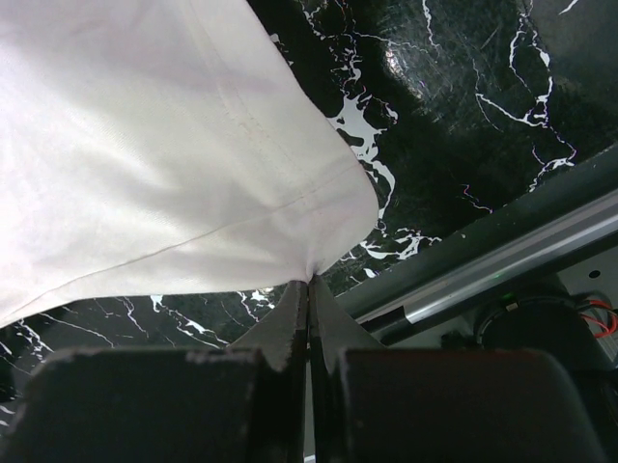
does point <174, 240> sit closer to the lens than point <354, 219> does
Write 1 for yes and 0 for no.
0
